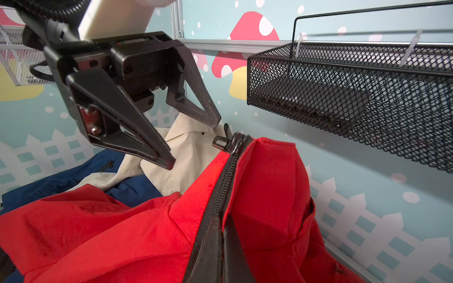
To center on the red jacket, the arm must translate left.
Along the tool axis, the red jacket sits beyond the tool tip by 3 inches.
